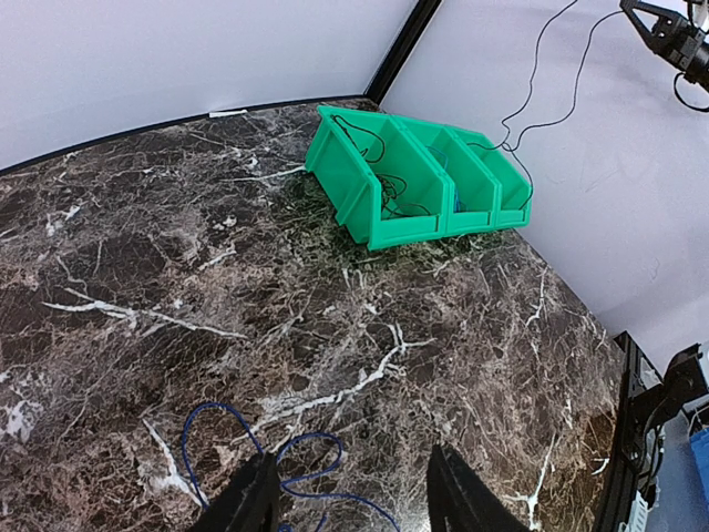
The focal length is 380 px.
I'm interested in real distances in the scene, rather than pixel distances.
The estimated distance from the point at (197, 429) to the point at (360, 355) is 15.7 cm.
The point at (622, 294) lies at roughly 60.2 cm from the camera.
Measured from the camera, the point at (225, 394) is 26.1 cm away.
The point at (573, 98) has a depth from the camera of 53.4 cm.
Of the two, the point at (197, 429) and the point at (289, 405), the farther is the point at (289, 405).
